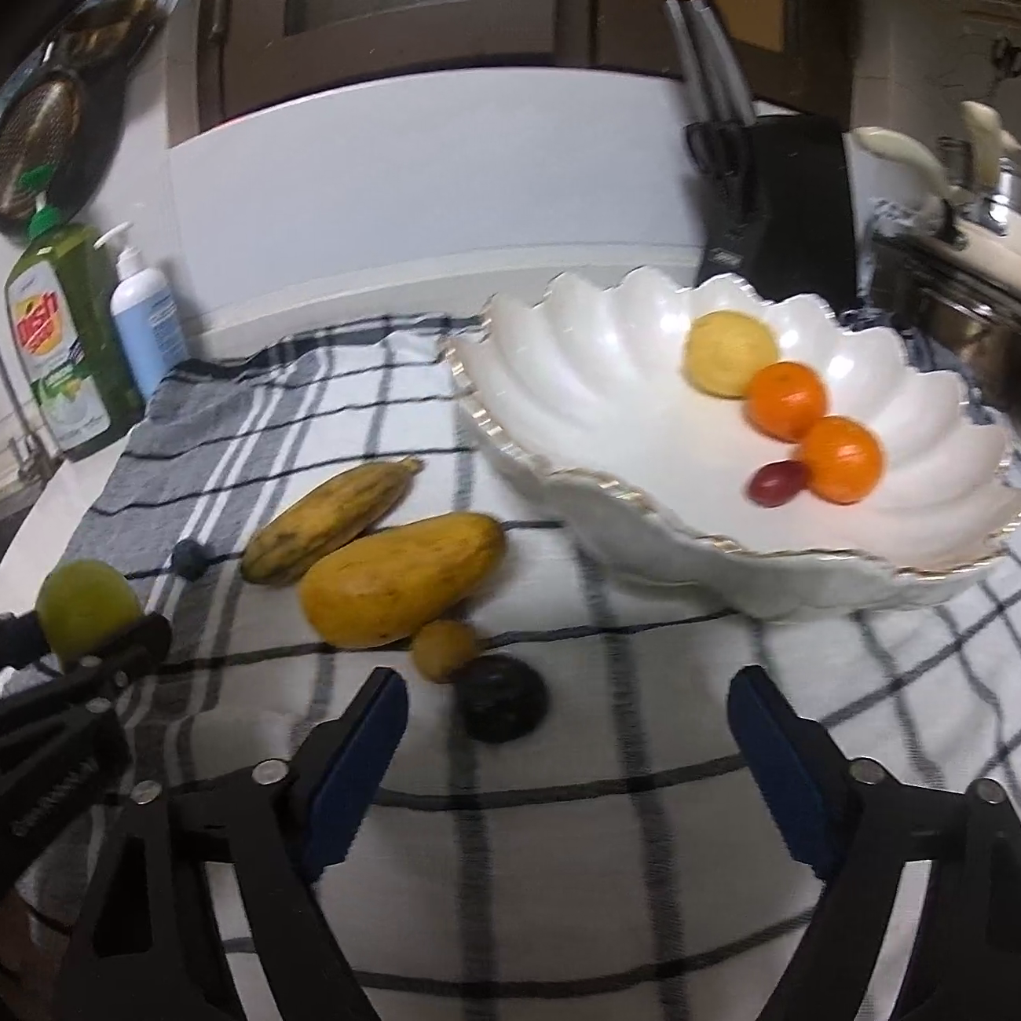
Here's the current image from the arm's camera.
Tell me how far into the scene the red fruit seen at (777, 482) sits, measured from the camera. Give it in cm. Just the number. 20.7
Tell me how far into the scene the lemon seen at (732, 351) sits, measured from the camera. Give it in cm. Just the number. 25.6
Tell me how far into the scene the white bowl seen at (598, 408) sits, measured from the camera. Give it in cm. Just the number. 27.5
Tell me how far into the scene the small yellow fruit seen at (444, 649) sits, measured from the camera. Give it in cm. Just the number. 15.0
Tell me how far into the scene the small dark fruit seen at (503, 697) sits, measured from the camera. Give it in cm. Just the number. 13.6
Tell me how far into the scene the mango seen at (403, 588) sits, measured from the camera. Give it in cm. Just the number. 14.5
